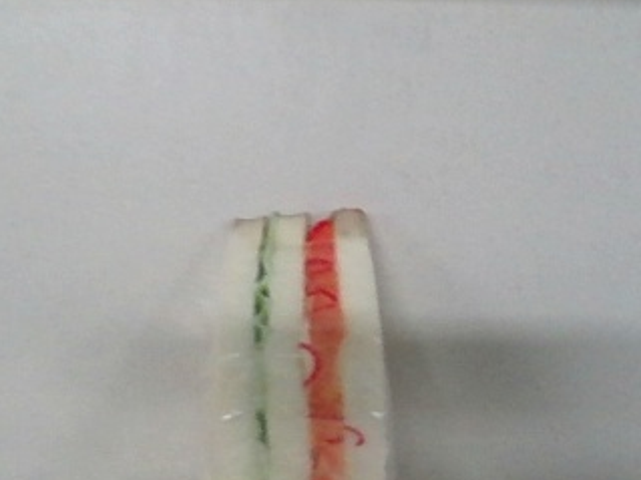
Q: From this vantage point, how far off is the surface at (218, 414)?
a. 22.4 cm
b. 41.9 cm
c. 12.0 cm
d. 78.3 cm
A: a. 22.4 cm
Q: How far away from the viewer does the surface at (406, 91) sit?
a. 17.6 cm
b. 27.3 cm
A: b. 27.3 cm
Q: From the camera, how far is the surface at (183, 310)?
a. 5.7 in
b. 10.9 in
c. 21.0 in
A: b. 10.9 in
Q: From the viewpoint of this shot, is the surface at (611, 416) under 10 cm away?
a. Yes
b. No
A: b. No
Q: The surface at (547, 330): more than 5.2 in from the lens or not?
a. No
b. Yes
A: b. Yes
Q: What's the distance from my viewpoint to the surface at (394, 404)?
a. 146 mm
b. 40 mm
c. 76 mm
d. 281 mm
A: d. 281 mm
